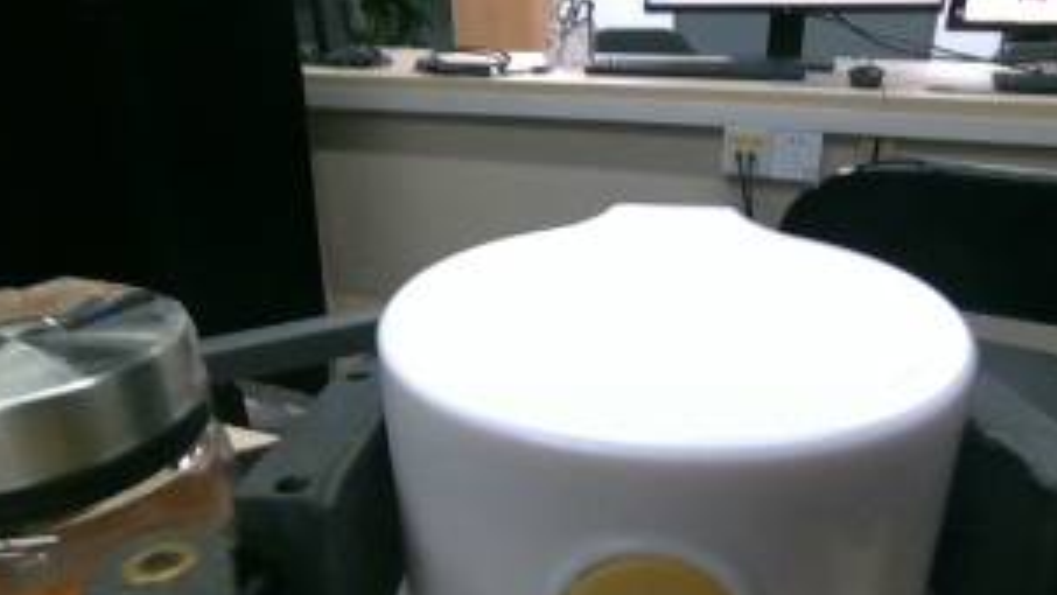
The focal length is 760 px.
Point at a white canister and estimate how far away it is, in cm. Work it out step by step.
Position in the image: (680, 383)
Edges: (400, 491), (943, 491)
Size in the image = 943 - 400 = 543 px
True size ≈ 5.1 cm
Depth = focal length * true size / size in the image = 760 * 5.1 / 543 = 7.1 cm
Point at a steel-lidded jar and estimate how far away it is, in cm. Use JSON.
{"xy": [36, 446], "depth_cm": 13.6}
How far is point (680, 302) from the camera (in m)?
0.08
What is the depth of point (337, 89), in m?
1.62
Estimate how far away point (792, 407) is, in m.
0.06
